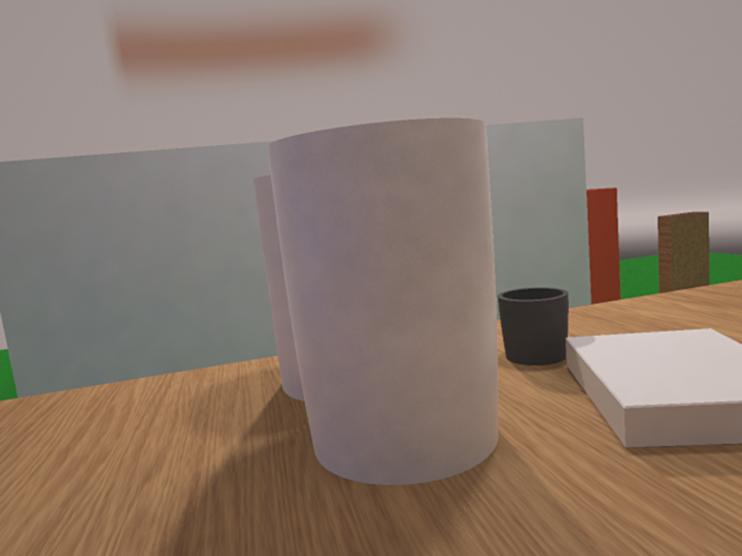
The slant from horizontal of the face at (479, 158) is 90 degrees.
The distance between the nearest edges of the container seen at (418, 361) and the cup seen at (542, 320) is 3.0 inches.
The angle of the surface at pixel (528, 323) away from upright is 3 degrees.
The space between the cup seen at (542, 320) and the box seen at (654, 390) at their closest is 0.3 inches.
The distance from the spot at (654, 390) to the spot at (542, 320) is 4.3 inches.
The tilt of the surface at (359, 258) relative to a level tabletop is 89 degrees.
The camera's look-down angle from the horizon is 8 degrees.
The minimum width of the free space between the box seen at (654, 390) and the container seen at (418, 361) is 2.1 inches.
